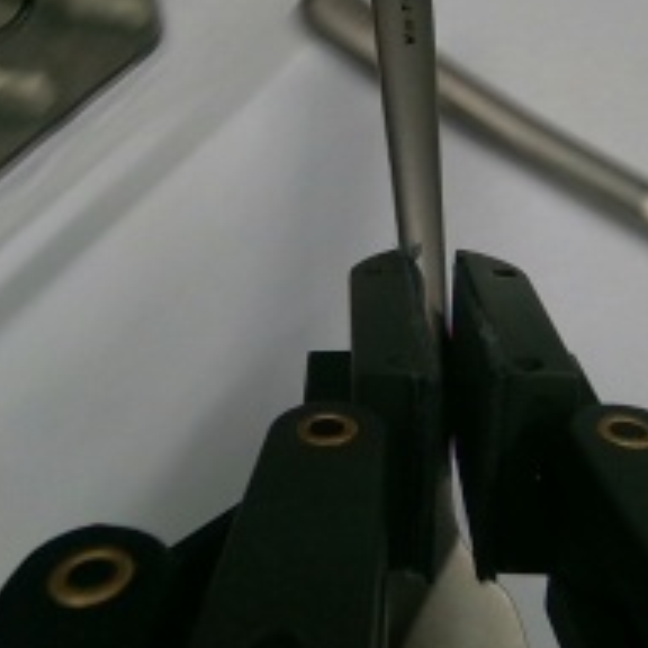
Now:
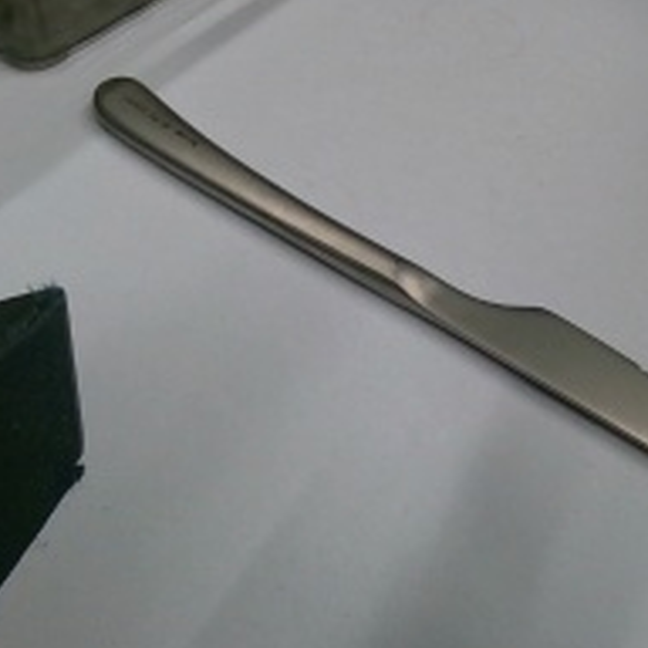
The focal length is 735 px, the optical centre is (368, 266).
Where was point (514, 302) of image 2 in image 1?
out of view
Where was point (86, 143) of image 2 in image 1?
[297, 52]
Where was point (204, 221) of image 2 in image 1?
hidden
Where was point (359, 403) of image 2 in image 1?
[608, 341]
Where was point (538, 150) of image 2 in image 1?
out of view
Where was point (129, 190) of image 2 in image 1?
[348, 104]
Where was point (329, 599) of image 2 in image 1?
hidden
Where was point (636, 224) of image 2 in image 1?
out of view
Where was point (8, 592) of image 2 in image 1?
hidden
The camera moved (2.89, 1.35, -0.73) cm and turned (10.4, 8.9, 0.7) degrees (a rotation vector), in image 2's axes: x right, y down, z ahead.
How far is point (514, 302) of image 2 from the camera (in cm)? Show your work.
Same point in image 1: out of view, so can't triangulate
Depth ≈ 19.0 cm
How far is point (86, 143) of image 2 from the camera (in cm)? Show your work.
Same point in image 1: (297, 52)
Lens distortion: small
Corrected for the turn = (297, 52) rotated by (-10.4, -8.9, -0.7) degrees = (182, 189)
Disparity in x = 182 - 86 = 96 px
Pixels from centre = 182 - 368 = -186 px
Depth = (focal length * move right - pixels from centre * move ahead) / disparity = (735 * 2.89 - (-186) * (-0.73)) / 96 = (2124.15 - 135.78) / 96 = 1988.37 / 96 = 20.7 cm
